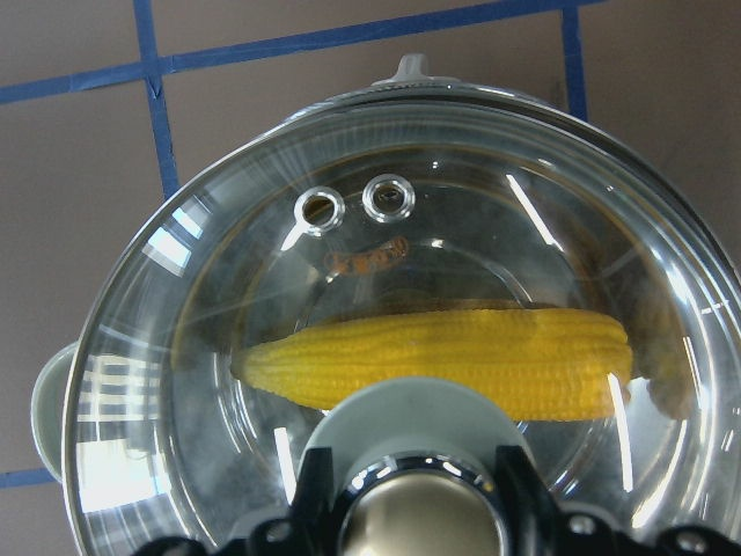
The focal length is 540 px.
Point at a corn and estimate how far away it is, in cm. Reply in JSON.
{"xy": [541, 364], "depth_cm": 22.3}
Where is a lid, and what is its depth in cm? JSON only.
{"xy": [446, 197], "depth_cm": 22.9}
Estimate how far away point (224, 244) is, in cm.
20.3
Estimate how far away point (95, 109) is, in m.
0.317
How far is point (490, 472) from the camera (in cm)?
14.2
